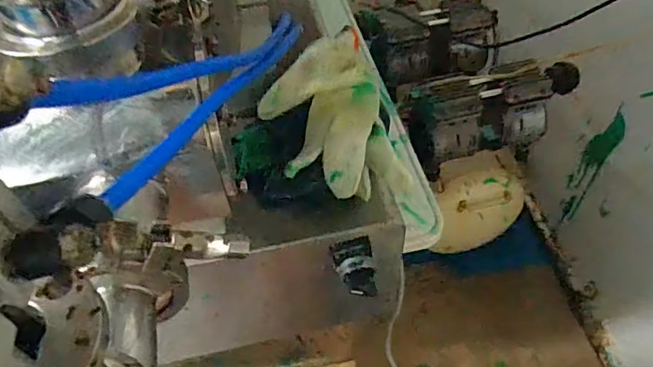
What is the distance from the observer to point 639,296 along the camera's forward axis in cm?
110.5

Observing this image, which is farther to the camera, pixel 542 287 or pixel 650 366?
pixel 542 287

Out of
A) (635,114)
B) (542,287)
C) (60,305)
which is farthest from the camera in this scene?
(542,287)

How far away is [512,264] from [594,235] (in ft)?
0.721

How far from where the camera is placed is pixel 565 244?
1315 mm

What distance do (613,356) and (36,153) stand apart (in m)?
1.275

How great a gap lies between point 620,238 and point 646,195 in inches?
5.11

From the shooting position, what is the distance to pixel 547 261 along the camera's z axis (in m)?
1.341

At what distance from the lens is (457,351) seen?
1.223 metres

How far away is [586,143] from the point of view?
1167 millimetres

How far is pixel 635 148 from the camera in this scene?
1.039 m

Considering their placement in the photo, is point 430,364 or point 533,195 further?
point 533,195

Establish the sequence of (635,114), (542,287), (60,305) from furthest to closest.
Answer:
1. (542,287)
2. (635,114)
3. (60,305)

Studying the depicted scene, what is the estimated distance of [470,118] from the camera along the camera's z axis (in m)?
1.024

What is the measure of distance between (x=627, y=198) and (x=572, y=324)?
33.6 centimetres

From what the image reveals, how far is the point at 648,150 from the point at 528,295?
0.466 m

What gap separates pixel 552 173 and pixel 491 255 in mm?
260

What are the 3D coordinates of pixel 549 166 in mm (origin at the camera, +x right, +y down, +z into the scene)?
(555, -43, 1307)

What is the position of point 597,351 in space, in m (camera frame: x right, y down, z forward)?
(0.621, 0.386, 1.204)

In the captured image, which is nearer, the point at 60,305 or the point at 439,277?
the point at 60,305

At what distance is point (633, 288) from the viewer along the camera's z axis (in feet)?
3.676

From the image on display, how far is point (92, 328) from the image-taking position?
0.131m

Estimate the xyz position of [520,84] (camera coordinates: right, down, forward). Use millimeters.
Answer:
(369, -188, 1001)
